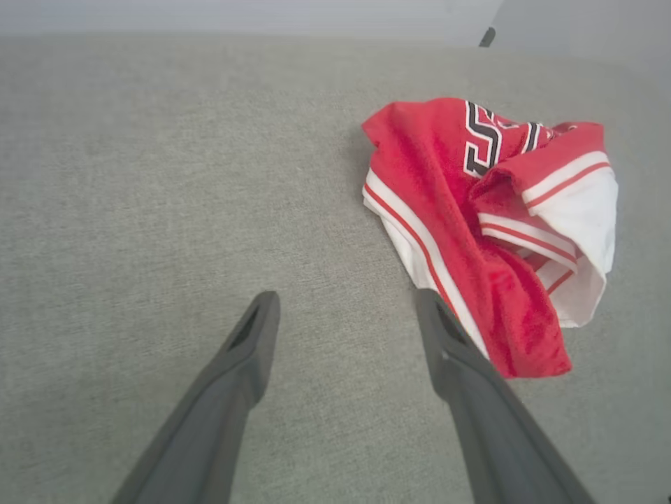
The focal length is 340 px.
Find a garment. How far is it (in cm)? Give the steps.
Location: (492, 187)
Edge pixels: (389, 237), (614, 237)
Apparent span = 614 - 389 = 225 px
Real span ≈ 13.6 cm
Distance = focal length × real span / apparent span = 340 × 13.6 / 225 = 20.6 cm
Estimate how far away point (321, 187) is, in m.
0.249
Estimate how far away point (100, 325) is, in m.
0.183
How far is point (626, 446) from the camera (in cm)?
22.9
